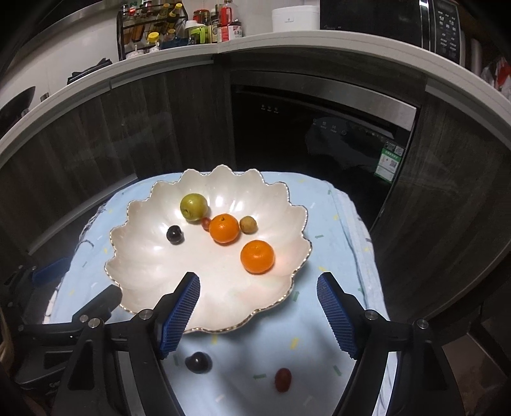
To slide the dark fruit at (283, 377) horizontally in the image until it touches the green fruit at (194, 204), which way does the dark fruit at (283, 377) move, right or left? -> left
Rotate the picture 90 degrees clockwise. Does the green fruit at (194, 204) end up above or below the dark fruit at (283, 377)? -> above
Is the white scalloped bowl at (148, 268) neither left of the centre nor in the exact middle of the photo? -> no
Suppose the gripper picks items starting from the bottom of the frame and working up. Which of the dark fruit at (283, 377) or the green fruit at (194, 204) does it pick second? -> the green fruit
